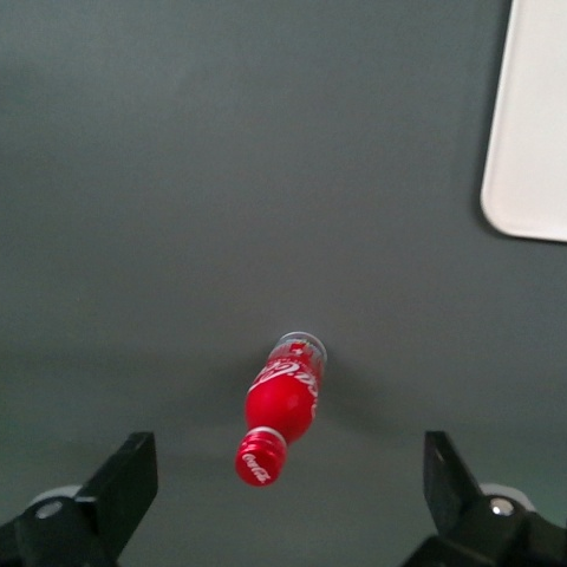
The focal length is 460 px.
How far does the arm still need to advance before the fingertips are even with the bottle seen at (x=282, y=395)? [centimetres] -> 16.1
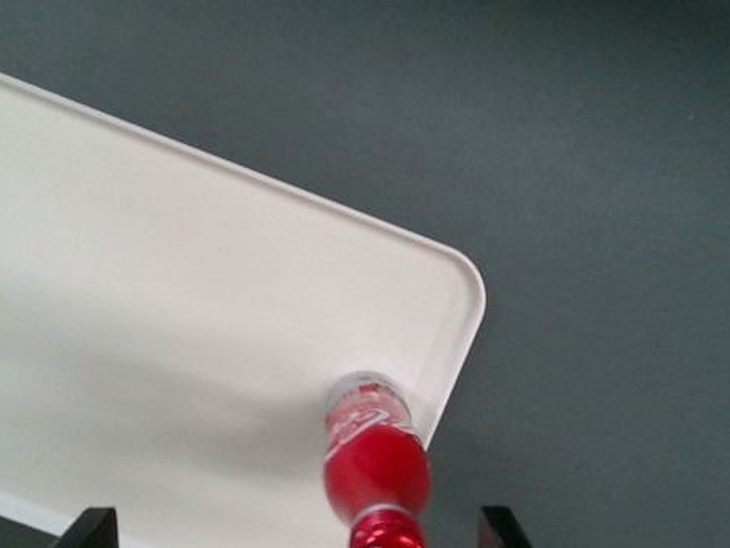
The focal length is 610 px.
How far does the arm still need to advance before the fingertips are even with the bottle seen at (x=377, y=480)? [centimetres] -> 9.8
